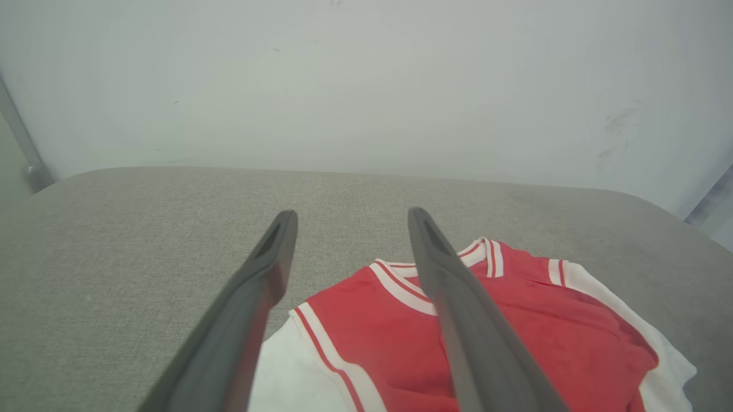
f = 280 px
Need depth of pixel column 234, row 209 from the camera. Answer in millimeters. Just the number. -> 346
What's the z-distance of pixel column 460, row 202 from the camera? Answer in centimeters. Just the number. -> 42.3
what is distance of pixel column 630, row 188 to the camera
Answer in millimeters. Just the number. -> 811
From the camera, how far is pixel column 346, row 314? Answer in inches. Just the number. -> 9.3
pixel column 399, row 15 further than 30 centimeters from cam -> yes
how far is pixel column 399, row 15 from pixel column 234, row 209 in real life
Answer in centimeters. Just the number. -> 46.2
